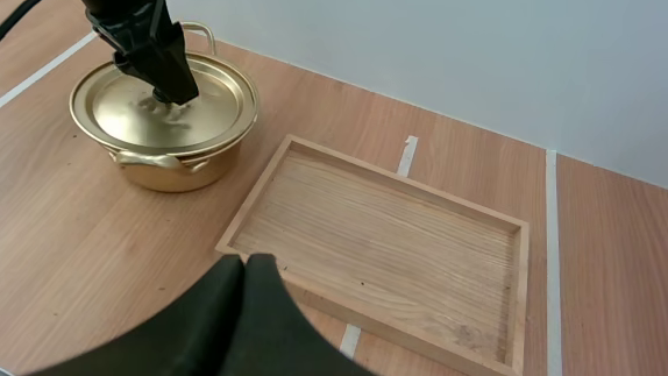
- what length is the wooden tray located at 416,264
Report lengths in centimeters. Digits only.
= 26.0
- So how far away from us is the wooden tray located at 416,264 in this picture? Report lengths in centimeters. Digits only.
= 41.1
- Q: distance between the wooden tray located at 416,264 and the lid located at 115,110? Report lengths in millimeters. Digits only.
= 311
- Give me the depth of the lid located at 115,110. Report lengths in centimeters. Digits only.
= 41.6
